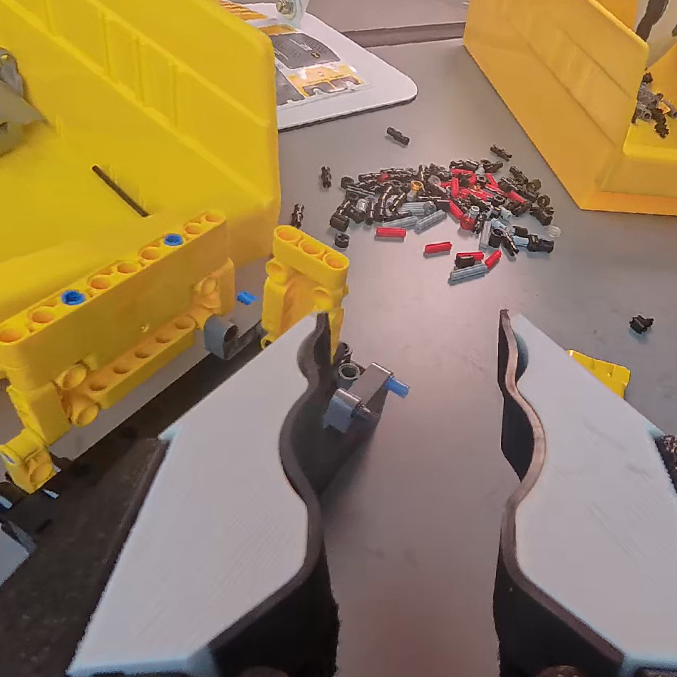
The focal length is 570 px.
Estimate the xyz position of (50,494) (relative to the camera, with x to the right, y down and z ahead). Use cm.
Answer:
(-7.5, 4.3, 16.5)

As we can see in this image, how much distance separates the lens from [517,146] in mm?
417

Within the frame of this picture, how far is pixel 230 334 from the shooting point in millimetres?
196

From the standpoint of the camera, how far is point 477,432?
22.8cm

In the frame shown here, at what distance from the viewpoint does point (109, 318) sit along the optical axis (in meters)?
0.16

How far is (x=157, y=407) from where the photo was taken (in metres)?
0.19

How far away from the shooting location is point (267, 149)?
22.0 centimetres

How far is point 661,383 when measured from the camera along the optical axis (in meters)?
0.26

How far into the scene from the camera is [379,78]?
447 mm

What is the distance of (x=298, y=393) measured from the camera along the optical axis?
0.10 m

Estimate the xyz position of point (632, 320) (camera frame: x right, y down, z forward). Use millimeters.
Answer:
(157, -10, 285)

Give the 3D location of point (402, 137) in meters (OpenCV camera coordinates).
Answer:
(0.046, -0.132, 0.387)
